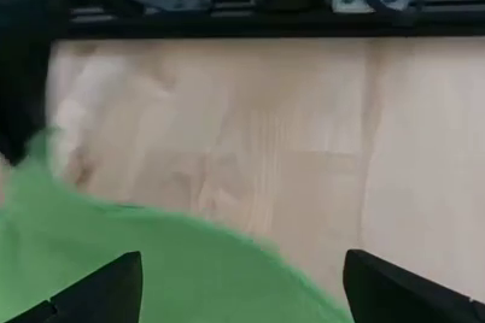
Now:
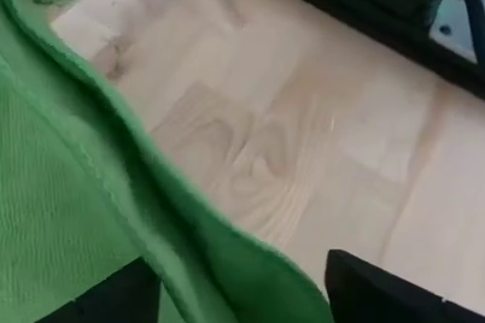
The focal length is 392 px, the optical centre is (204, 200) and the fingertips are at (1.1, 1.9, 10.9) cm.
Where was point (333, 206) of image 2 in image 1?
[298, 201]
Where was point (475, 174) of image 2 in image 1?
[434, 108]
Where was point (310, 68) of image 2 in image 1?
[243, 91]
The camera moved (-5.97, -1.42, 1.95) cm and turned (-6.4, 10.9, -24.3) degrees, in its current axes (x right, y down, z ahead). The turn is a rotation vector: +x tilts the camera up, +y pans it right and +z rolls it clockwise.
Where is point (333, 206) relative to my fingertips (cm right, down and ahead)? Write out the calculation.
Match in image 1: (298, 201)
Lens distortion: small
Without the rotation = (298, 201) rotated by (6.4, -10.9, 24.3) degrees = (224, 181)
Parallax in x = 224 − 333 = -109 px
Pixels from centre = 224 − 204 = 20 px
Depth = (focal length × move right − pixels from centre × move ahead) ÷ parallax = (392 × (-5.97) − 20 × 1.95) ÷ (-109) = (-2340.24 − 39) ÷ (-109) = -2379.24 ÷ (-109) = 21.8 cm
Right of the camera = (x − centre x) × depth ÷ focal length = (333 − 204) × 21.8 ÷ 392 = 7.2 cm
Down from the camera = (y − centre y) × depth ÷ focal length = (206 − 200) × 21.8 ÷ 392 = 0.3 cm
Offset = (right, down, depth) − fingertips = (7.2, 0.3, 21.8) − (1.1, 1.9, 10.9) = (6.1, -1.6, 10.9) cm
If I closed now, would that point be between the fingertips? no
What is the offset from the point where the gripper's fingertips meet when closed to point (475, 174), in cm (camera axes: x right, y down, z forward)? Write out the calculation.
Match in image 1: (434, 108)
Lens distortion: small
Without the rotation = (434, 108) rotated by (6.4, -10.9, 24.3) degrees = (372, 154)
Parallax in x = 372 − 475 = -103 px
Pixels from centre = 372 − 204 = 168 px
Depth = (focal length × move right − pixels from centre × move ahead) ÷ parallax = (392 × (-5.97) − 168 × 1.95) ÷ (-103) = (-2340.24 − 327.6) ÷ (-103) = -2667.84 ÷ (-103) = 25.9 cm
Right of the camera ≈ 18.2 cm
Down from the camera ≈ -1.8 cm
Offset = (right, down, depth) − fingertips = (18.2, -1.8, 25.9) − (1.1, 1.9, 10.9) = (17.1, -3.7, 15.0) cm
If I closed now, would that point be between the fingertips? no
